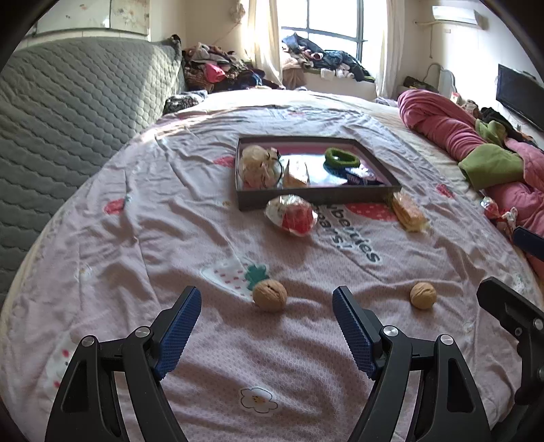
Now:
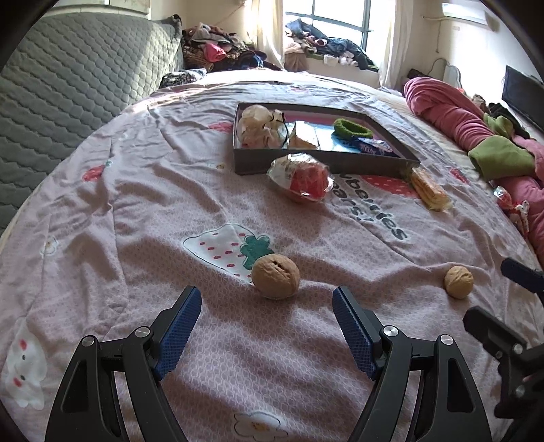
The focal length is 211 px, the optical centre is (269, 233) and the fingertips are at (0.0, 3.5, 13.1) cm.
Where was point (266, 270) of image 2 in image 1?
[262, 292]
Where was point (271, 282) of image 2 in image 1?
[266, 300]
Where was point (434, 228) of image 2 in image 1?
[407, 249]
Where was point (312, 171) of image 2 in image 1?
[298, 212]
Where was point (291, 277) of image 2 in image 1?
[280, 296]
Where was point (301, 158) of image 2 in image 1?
[290, 200]
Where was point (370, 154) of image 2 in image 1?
[354, 186]
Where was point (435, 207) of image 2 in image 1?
[412, 228]
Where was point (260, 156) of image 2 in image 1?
[258, 195]
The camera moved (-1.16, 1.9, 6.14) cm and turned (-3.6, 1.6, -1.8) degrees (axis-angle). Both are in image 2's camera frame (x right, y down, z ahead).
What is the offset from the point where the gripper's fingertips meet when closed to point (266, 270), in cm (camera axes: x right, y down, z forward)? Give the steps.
Same point in image 1: (262, 292)
Lens distortion: small
Corrected for the turn = (262, 292) rotated by (3.6, -1.6, 1.8) degrees = (255, 278)
Shift in x = 255 - 266 = -11 px
Pixels from centre = 255 - 269 = -14 px
Depth = (focal length × move right - pixels from centre × move ahead) / shift = (211 × (-1.16) - (-14) × 6.14) / (-11) = (-244.76 - (-85.96)) / (-11) = -158.8 / (-11) = 14.4 cm
Right of the camera = (x - centre x) × depth / focal length = (266 - 269) × 14.4 / 211 = -0.2 cm
Down from the camera = (y - centre y) × depth / focal length = (270 - 233) × 14.4 / 211 = 2.5 cm
Offset = (right, down, depth) - fingertips = (-0.2, 2.5, 14.4) - (0.0, 3.5, 13.1) = (-0.2, -1.0, 1.3) cm
Would the fingertips close on that exact spot? no
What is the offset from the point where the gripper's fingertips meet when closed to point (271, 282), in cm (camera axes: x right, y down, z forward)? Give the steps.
Same point in image 1: (266, 300)
Lens distortion: small
Corrected for the turn = (266, 300) rotated by (3.6, -1.6, 1.8) degrees = (258, 286)
Shift in x = 258 - 271 = -13 px
Pixels from centre = 258 - 269 = -11 px
Depth = (focal length × move right - pixels from centre × move ahead) / shift = (211 × (-1.16) - (-11) × 6.14) / (-13) = (-244.76 - (-67.54)) / (-13) = -177.22 / (-13) = 13.6 cm
Right of the camera = (x - centre x) × depth / focal length = (271 - 269) × 13.6 / 211 = 0.1 cm
Down from the camera = (y - centre y) × depth / focal length = (282 - 233) × 13.6 / 211 = 3.2 cm
Offset = (right, down, depth) - fingertips = (0.1, 3.2, 13.6) - (0.0, 3.5, 13.1) = (0.1, -0.3, 0.5) cm
Would the fingertips close on that exact spot? maybe
